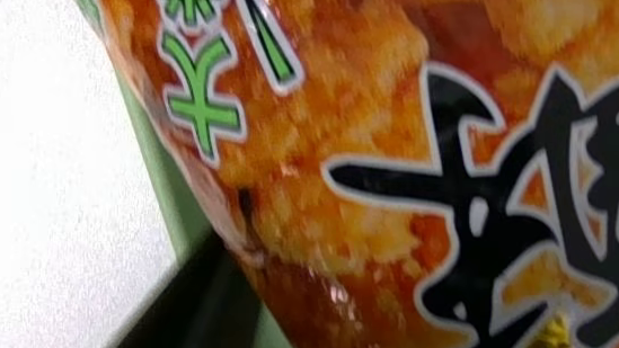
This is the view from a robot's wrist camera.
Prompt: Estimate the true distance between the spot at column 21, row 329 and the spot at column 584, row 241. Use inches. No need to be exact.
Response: 5

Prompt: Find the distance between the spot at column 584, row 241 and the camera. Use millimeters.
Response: 69

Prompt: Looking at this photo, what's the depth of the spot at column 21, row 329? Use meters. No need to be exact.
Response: 0.16

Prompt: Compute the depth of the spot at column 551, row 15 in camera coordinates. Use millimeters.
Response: 66

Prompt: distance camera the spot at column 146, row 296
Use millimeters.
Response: 153

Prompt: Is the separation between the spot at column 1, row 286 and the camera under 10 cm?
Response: nope

